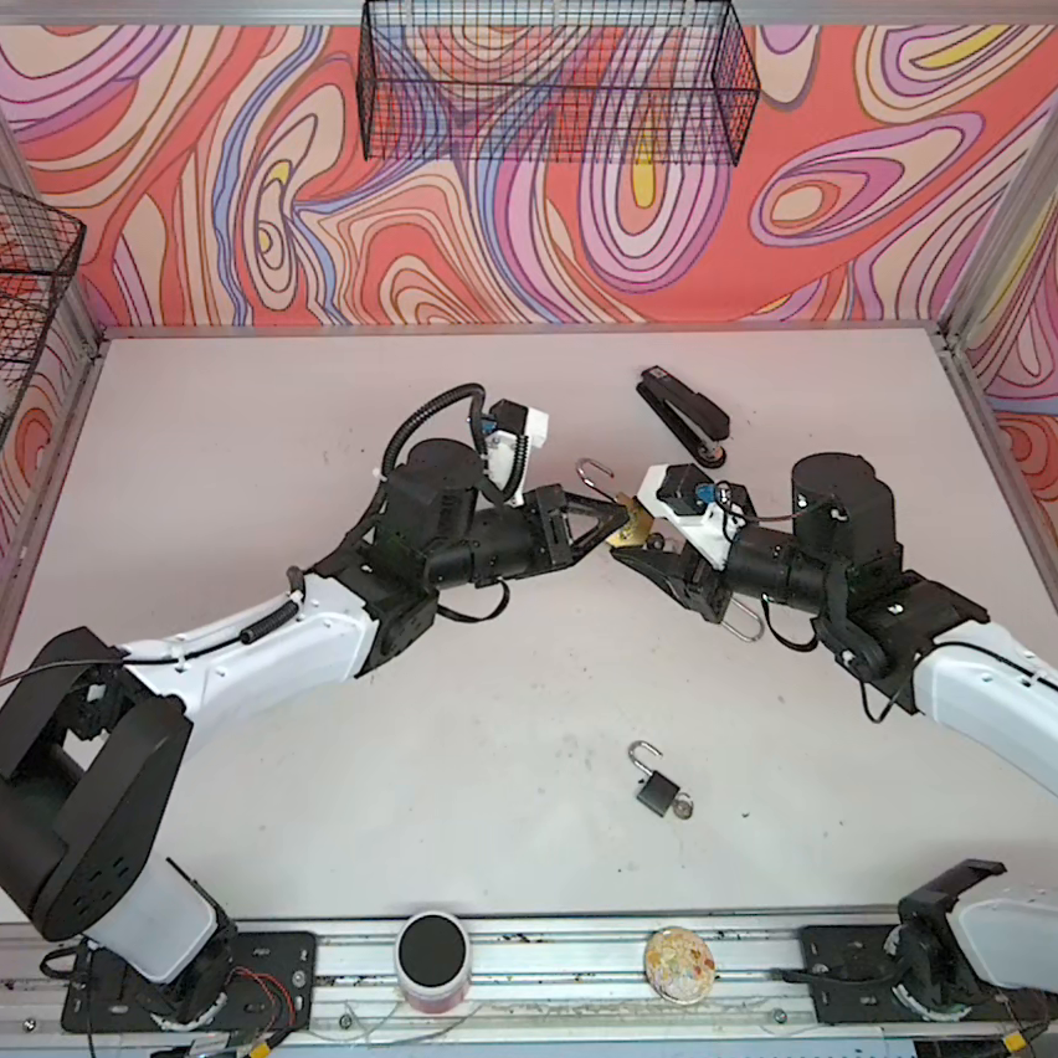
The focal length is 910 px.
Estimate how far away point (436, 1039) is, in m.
0.721
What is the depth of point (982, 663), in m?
0.554
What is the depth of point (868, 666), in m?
0.607
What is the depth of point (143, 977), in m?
0.603
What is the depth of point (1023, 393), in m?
1.145
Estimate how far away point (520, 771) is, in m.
0.863
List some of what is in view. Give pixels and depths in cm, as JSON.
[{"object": "small black padlock", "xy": [658, 791], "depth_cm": 83.9}]
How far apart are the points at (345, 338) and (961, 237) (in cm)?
83.5
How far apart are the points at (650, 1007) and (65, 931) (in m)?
0.498
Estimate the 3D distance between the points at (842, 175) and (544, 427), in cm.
60.5
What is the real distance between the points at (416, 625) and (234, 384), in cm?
73.1
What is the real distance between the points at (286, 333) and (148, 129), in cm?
33.3
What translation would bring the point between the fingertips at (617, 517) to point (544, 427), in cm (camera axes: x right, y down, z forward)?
-6.6, -7.9, -2.0
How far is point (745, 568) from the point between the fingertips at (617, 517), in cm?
12.8
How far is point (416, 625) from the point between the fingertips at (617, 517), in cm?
22.4
